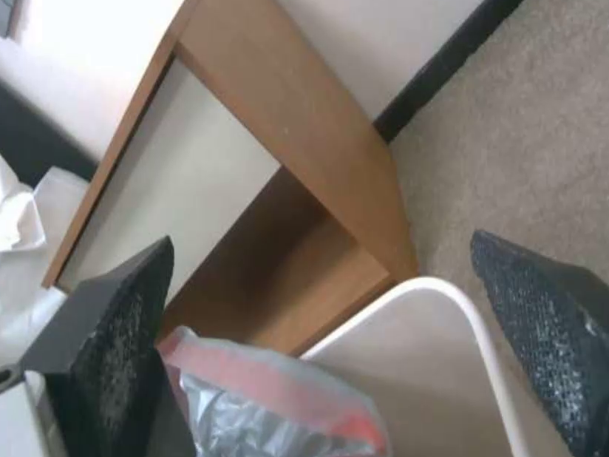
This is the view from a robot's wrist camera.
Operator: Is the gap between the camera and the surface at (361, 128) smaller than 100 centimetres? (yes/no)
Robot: yes
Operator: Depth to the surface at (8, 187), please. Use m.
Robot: Its depth is about 0.640 metres.
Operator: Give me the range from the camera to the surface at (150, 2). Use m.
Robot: About 0.646 metres from the camera.
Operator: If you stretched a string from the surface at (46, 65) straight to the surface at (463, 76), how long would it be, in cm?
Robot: Best guess: 81.7 centimetres.
